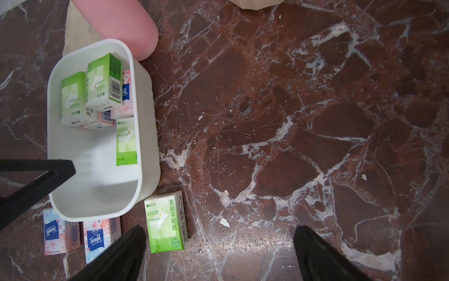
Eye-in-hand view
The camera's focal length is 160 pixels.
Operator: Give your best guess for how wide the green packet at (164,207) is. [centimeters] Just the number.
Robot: 5.6
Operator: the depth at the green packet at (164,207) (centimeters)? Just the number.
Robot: 23.4
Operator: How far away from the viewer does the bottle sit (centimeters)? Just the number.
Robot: 23.4
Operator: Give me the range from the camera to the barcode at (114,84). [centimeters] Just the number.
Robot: 24.5
